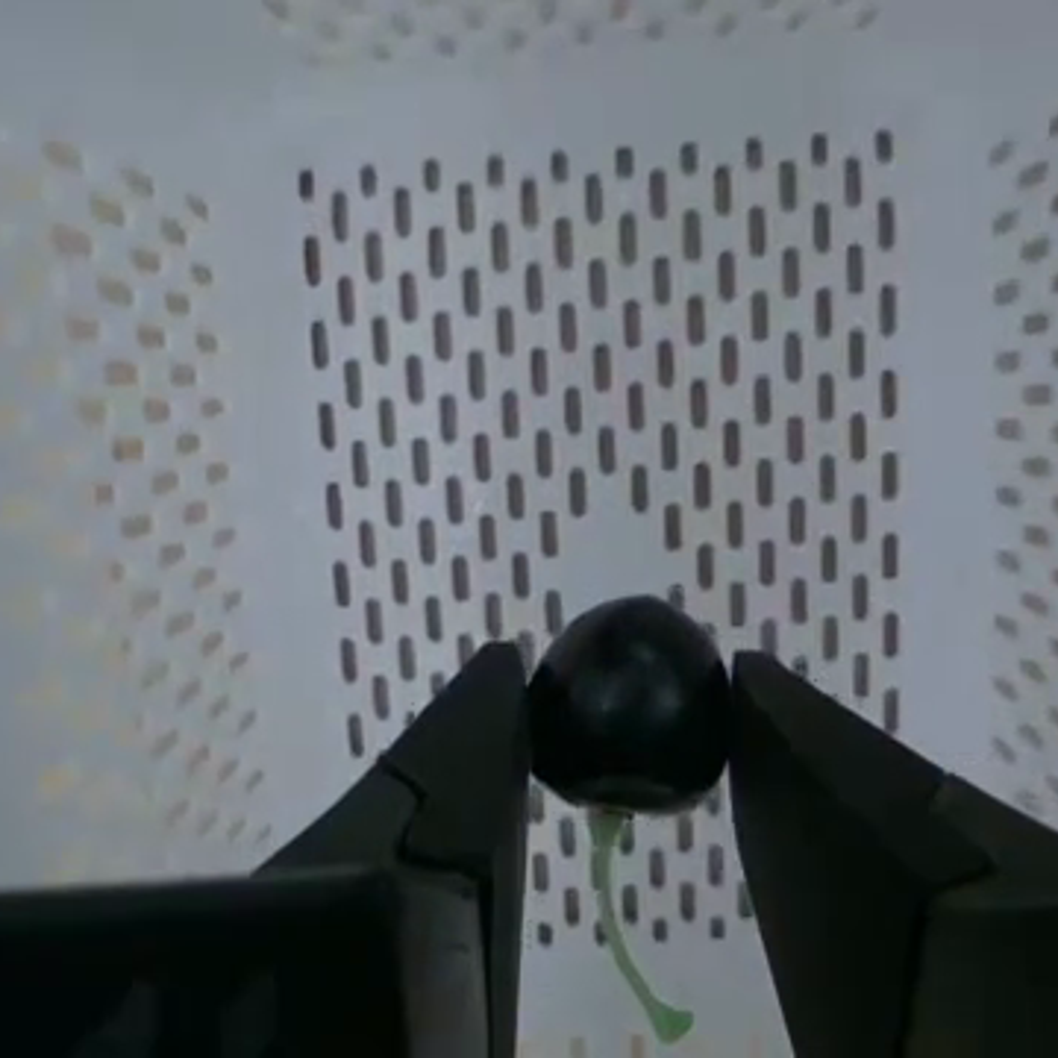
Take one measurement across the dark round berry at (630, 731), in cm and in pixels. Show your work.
Actual size ≈ 2.3 cm
Edges: (630, 598), (630, 812)
Size in pixels = 812 − 598 = 214 px
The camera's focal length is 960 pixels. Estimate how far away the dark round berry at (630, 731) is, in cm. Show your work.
Distance from the camera = focal length × actual size ÷ size in pixels = 960 × 2.3 ÷ 214 = 10.3 cm
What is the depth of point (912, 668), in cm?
16.4
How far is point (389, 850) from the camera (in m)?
0.06
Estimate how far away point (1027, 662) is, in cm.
16.3
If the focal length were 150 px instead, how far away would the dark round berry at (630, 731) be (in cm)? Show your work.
Distance from the camera = focal length × actual size ÷ size in pixels = 150 × 2.3 ÷ 214 = 1.6 cm
